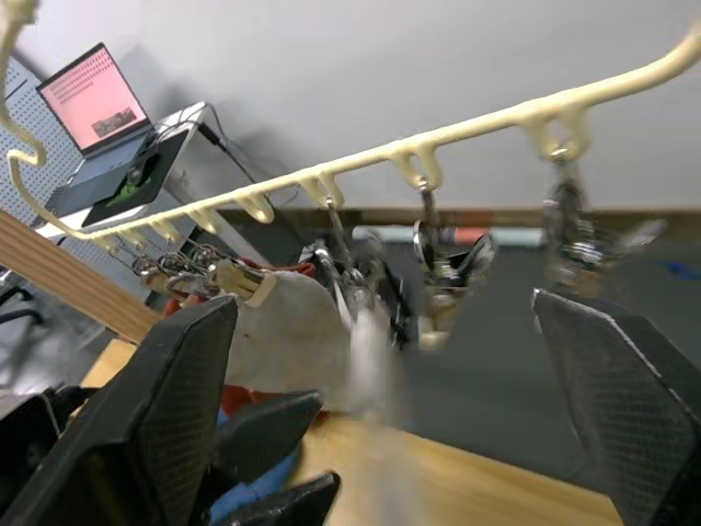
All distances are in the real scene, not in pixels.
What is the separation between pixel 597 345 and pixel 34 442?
187 mm

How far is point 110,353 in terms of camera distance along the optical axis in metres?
0.599

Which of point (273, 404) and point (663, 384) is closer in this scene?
point (663, 384)

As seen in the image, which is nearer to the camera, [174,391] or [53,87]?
[174,391]

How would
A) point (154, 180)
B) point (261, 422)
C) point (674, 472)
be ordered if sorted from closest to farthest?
point (674, 472) → point (261, 422) → point (154, 180)

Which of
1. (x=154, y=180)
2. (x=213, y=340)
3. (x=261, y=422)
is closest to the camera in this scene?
(x=213, y=340)

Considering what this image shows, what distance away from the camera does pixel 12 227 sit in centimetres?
39.8

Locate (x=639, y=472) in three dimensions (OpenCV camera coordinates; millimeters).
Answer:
(47, 35, 68)

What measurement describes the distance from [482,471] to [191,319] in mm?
283

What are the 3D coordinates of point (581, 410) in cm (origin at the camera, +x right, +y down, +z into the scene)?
(4.7, 3.1, 8.6)

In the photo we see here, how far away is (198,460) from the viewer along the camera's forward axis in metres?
0.078

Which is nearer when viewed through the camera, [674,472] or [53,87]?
[674,472]

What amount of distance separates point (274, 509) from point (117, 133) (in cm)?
123.1

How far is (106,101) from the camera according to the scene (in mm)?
1107

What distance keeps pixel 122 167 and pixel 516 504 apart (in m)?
1.107

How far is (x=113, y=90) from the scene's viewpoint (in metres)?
1.087

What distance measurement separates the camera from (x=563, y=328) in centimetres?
9.3

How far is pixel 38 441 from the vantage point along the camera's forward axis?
0.156m

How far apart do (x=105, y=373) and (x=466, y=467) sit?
497mm

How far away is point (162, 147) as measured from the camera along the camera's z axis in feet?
3.376

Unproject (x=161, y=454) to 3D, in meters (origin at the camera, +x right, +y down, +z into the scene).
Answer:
(-0.029, 0.029, 0.064)

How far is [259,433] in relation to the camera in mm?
165
